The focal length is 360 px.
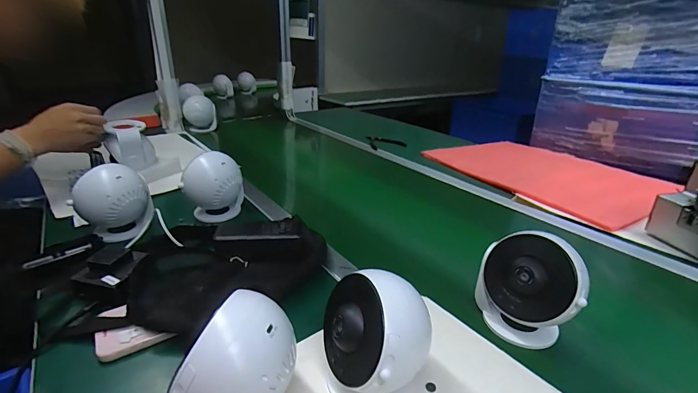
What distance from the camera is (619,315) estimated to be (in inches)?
36.67

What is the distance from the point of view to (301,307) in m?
0.45

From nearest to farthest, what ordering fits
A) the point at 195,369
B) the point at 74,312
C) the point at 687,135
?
the point at 195,369 → the point at 74,312 → the point at 687,135

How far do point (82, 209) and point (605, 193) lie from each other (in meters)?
1.06

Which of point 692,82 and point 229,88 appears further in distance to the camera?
point 229,88

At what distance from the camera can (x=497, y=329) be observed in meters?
0.45

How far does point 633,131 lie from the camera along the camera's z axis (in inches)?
37.45

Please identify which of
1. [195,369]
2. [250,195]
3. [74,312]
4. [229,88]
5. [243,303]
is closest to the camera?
[195,369]

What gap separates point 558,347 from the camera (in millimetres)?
1012

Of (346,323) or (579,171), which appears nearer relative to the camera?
(346,323)

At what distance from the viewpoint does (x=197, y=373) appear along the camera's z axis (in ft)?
0.86

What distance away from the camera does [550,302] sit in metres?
0.39

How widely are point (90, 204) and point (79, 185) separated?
0.123 feet

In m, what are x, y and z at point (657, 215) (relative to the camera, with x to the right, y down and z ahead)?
(0.564, 0.034, 0.656)

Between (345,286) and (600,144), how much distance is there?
1005mm

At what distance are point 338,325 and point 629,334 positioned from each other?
977mm

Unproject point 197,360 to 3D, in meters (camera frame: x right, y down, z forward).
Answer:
(-0.111, 0.120, 0.263)

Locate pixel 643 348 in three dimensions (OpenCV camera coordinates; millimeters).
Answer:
(746, 385, 909)

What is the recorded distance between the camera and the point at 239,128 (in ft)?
4.77

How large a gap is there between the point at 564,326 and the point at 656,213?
489 millimetres

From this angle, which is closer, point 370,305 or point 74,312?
point 370,305

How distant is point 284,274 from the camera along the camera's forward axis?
0.50 metres

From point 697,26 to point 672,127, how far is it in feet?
0.74
